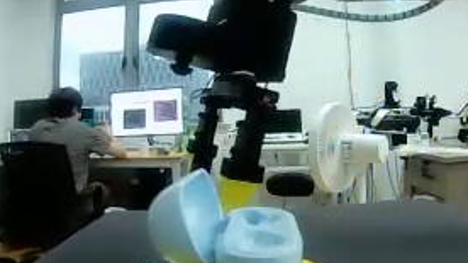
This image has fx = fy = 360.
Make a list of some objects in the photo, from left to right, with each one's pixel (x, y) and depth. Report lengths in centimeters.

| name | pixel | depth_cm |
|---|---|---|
| computer monitor | [26, 114] | 234.1 |
| computer monitor | [153, 112] | 230.8 |
| white fan | [341, 156] | 123.3 |

